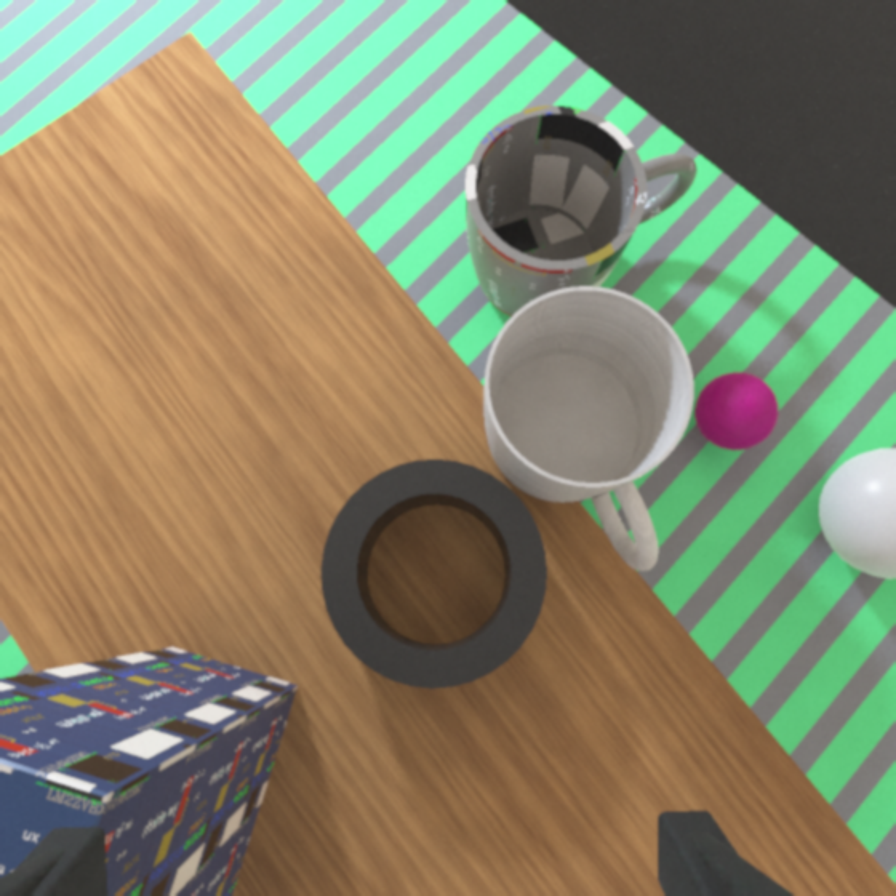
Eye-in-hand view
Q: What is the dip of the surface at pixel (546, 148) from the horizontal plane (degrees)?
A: 88 degrees
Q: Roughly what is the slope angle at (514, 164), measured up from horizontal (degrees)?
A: 87 degrees
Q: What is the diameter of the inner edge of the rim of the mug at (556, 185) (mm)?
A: 79 millimeters
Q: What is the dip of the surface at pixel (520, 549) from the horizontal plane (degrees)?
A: 0 degrees
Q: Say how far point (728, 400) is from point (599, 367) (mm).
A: 74 millimeters
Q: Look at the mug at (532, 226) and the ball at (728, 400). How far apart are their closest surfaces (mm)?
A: 80 millimeters
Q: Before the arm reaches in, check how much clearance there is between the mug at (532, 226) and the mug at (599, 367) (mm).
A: 10 millimeters
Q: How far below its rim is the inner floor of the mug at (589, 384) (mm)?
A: 81 millimeters
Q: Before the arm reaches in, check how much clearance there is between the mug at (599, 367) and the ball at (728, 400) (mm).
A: 27 millimeters
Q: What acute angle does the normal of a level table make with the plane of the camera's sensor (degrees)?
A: 79 degrees
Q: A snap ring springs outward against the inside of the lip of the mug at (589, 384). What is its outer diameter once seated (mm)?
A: 91 millimeters
